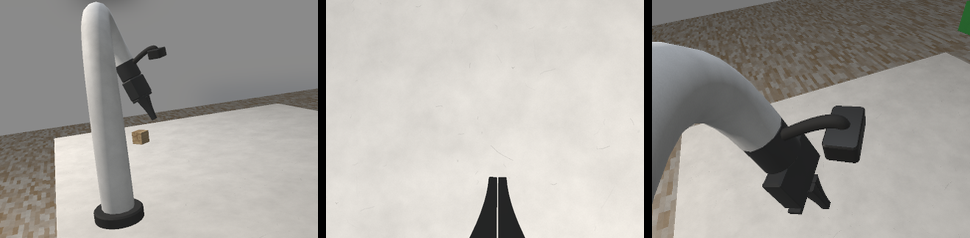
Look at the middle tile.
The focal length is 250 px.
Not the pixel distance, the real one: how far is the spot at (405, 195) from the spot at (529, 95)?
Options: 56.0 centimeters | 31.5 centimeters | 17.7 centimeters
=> 17.7 centimeters
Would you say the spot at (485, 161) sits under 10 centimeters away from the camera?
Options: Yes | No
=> No
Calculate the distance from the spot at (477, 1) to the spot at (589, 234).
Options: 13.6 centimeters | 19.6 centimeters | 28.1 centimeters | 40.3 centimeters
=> 28.1 centimeters
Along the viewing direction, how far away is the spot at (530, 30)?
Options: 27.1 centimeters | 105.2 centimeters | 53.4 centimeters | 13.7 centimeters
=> 27.1 centimeters
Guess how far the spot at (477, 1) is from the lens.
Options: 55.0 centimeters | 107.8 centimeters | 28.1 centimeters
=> 28.1 centimeters
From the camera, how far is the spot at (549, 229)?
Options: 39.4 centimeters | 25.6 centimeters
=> 25.6 centimeters
